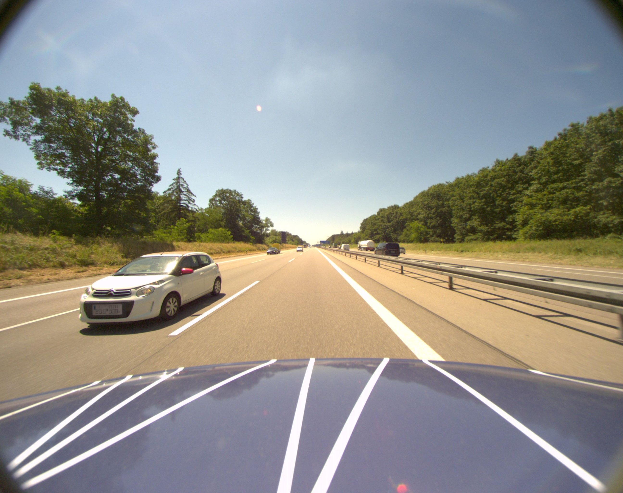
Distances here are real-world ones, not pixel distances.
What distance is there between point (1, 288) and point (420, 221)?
273 ft

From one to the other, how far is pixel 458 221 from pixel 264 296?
6214 centimetres

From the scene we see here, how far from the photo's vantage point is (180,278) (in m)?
5.30

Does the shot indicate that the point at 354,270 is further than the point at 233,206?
No

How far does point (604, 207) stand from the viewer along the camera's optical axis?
28.4m

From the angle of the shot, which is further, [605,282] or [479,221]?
[479,221]

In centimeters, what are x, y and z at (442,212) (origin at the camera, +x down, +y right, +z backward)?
(-1072, 3857, -6524)

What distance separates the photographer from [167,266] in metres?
6.32

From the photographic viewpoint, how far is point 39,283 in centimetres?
1115

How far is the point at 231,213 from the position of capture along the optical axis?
2533 inches

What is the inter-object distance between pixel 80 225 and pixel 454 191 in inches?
3006

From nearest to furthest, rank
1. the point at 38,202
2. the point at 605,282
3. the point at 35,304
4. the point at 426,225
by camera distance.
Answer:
1. the point at 35,304
2. the point at 605,282
3. the point at 38,202
4. the point at 426,225

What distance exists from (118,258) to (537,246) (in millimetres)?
42420

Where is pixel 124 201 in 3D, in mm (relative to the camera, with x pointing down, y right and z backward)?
(-5630, -22580, -26217)

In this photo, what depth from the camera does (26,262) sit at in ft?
40.0

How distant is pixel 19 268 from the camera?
1188 centimetres

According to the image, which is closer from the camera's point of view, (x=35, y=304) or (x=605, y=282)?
(x=35, y=304)

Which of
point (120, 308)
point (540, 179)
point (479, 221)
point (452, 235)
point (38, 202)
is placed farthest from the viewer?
point (452, 235)

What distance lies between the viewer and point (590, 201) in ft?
98.2

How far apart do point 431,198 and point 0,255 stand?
80171 mm

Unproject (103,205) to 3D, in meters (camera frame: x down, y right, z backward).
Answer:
(-4.41, -21.31, -22.33)

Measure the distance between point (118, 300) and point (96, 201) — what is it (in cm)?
2938

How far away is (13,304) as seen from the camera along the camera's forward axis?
288 inches
